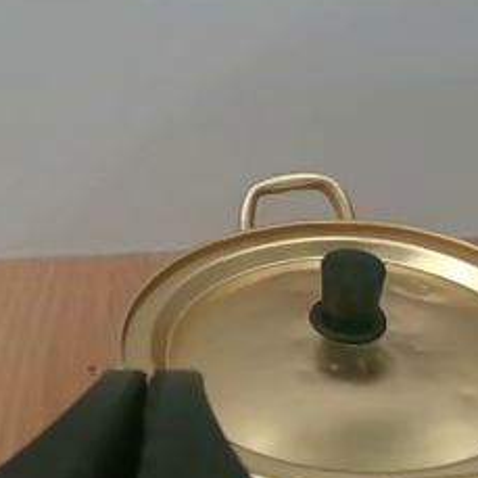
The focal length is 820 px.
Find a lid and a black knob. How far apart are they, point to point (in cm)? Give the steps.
Lid: at (370, 353), depth ≈ 27.5 cm
Black knob: at (345, 316), depth ≈ 28.1 cm
Gap across the image ≈ 1.4 cm
Depth gap = 28.1 - 27.5 = 0.6 cm
Total distance = √(gap across the image² + depth gap²) = √(1.4² + 0.6²) = 1.5 cm
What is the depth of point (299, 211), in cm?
49.5
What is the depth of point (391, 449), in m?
0.239
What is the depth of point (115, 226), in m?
0.491
